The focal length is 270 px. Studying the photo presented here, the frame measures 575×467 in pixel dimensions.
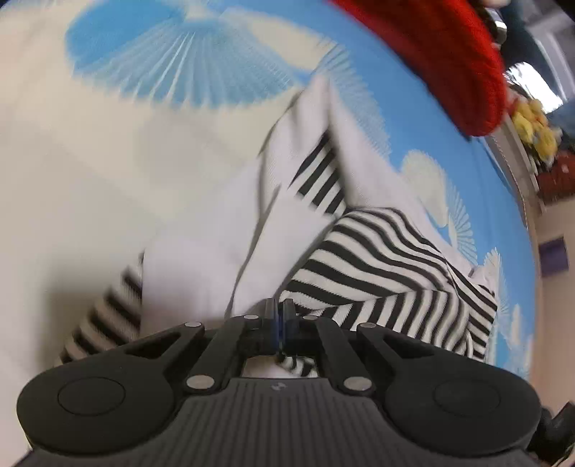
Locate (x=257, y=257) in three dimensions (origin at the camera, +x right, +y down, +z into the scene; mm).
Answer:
(-16, 12, 180)

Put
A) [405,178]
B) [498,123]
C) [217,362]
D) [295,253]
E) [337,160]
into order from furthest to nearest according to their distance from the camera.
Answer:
[498,123] → [405,178] → [337,160] → [295,253] → [217,362]

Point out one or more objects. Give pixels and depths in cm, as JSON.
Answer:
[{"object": "bed sheet", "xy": [215, 72], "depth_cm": 20.2}]

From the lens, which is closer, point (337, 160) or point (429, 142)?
point (337, 160)

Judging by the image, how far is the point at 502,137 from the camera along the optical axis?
2.807 ft

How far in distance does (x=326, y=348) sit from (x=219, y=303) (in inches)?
3.94

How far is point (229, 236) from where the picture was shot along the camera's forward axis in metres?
0.18

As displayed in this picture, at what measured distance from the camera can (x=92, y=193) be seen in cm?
13.5

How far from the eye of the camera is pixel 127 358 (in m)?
0.06

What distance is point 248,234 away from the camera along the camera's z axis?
7.29 inches

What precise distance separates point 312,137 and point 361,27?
45.1cm

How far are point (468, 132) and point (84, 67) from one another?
790 mm

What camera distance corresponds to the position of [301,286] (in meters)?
0.17

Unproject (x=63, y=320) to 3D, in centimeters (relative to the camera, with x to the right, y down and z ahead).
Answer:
(-12.5, 4.6, 11.0)

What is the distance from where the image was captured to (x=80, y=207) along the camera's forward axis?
13.0 cm

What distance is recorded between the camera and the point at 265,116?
220 millimetres

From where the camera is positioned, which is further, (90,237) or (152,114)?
(152,114)

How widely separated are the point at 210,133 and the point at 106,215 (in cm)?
9.8
